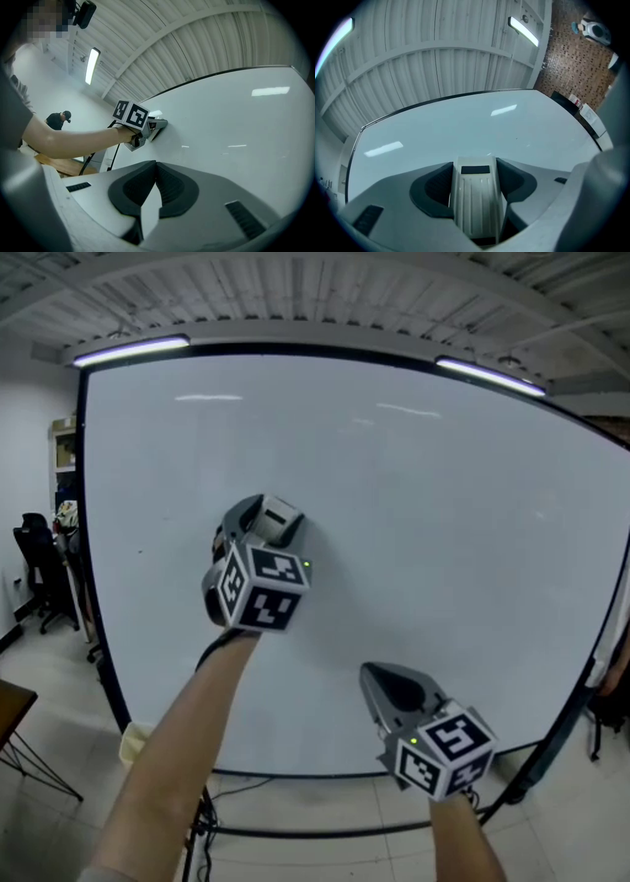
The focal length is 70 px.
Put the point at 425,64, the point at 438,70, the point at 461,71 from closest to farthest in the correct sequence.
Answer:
the point at 425,64, the point at 438,70, the point at 461,71

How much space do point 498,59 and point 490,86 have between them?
63.9cm

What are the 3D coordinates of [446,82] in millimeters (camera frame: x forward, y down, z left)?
(1169, -762, 467)

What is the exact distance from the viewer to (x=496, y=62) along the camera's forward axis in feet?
4.166

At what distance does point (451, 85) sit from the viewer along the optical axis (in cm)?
124.5

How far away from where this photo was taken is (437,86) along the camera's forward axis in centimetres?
113.7

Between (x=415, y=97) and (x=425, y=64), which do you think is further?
(x=415, y=97)

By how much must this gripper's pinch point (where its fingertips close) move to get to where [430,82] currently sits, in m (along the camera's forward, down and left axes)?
(0.917, -0.771, 0.703)

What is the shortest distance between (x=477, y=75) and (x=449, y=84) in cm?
60.3

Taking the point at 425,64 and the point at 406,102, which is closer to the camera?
the point at 425,64

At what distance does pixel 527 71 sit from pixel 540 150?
2.946 meters

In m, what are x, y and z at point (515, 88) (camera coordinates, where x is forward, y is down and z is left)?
(2.104, -1.240, -1.406)

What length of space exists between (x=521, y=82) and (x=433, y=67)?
2597 mm

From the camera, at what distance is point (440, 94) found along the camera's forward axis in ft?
4.131

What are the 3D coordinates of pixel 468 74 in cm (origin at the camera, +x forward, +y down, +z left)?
(123.8, -97.0, 8.9)

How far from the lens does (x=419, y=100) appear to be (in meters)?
1.115

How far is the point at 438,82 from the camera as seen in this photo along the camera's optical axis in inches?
42.96

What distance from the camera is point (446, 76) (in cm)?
109.2

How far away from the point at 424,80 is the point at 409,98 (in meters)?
0.405

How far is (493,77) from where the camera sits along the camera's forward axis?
1.525 meters

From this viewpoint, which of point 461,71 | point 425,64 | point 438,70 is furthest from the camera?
point 461,71

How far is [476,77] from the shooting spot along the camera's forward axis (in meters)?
1.362

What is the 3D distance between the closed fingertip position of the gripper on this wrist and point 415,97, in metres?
1.470

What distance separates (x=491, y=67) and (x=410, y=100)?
5.647 feet
